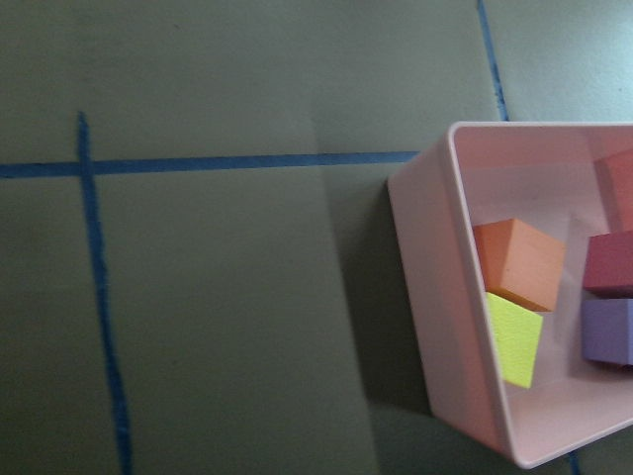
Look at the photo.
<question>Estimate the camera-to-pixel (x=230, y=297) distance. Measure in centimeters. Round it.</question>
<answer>About 35 centimeters.</answer>
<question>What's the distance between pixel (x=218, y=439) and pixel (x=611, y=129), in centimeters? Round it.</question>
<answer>Just about 41 centimeters.</answer>
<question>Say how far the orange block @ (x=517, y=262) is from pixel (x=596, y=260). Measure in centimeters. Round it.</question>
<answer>Roughly 16 centimeters.</answer>
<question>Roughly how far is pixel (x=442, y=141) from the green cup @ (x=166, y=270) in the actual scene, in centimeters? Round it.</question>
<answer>I can't find the green cup in this picture.</answer>
